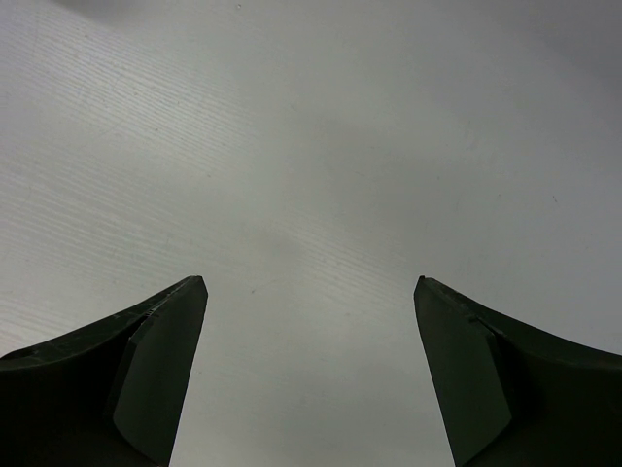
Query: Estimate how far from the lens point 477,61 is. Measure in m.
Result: 0.31 meters
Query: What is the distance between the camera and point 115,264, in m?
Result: 0.27 meters
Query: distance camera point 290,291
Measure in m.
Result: 0.29 meters
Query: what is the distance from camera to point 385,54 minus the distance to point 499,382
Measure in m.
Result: 0.22 meters
